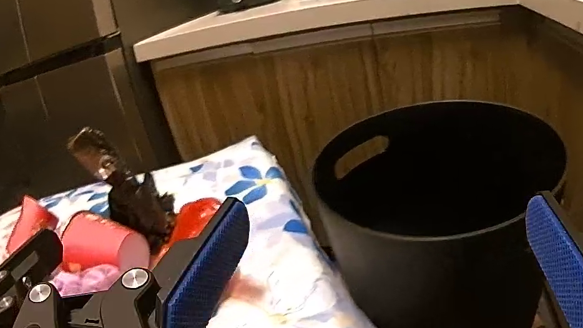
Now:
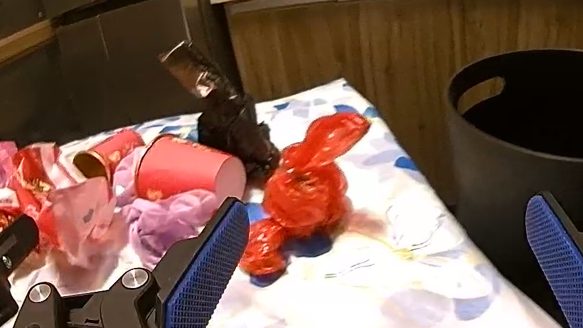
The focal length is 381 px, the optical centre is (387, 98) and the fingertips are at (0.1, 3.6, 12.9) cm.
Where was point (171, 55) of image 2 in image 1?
[76, 141]
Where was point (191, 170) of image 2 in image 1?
[98, 246]
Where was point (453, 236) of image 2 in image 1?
[325, 300]
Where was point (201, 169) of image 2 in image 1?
[106, 245]
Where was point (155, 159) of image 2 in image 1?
[72, 235]
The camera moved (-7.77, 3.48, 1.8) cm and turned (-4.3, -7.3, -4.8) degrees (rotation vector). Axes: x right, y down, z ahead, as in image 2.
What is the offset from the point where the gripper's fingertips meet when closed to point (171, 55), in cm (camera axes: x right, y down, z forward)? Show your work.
Same point in image 1: (76, 141)
Lens distortion: too large to triangulate
Estimated depth ≈ 29.5 cm
Right of the camera ≈ -19.0 cm
Down from the camera ≈ -3.8 cm
From the fingertips = (right, down, depth) - fingertips = (-19.0, -3.8, 29.5) - (0.1, 3.6, 12.9) = (-19.1, -7.4, 16.6) cm
Between the fingers? no
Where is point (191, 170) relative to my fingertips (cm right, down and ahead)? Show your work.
Same point in image 1: (98, 246)
Lens distortion: too large to triangulate
Estimated depth ≈ 27.2 cm
Right of the camera ≈ -15.7 cm
Down from the camera ≈ 5.7 cm
From the fingertips = (right, down, depth) - fingertips = (-15.7, 5.7, 27.2) - (0.1, 3.6, 12.9) = (-15.8, 2.1, 14.3) cm
Between the fingers? no
